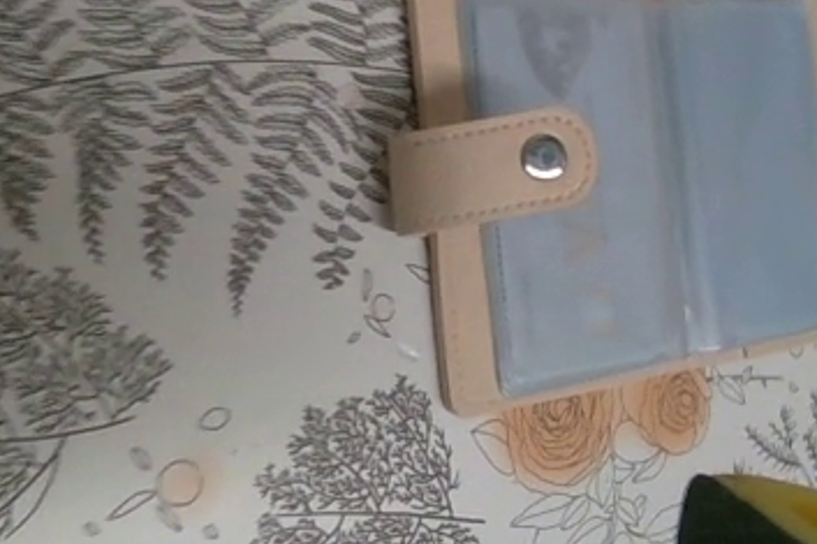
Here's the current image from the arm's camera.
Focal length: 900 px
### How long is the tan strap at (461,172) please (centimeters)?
4.4

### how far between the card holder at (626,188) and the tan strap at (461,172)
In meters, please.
0.064

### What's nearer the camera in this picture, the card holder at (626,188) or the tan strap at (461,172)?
tan strap

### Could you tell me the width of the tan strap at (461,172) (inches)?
0.8

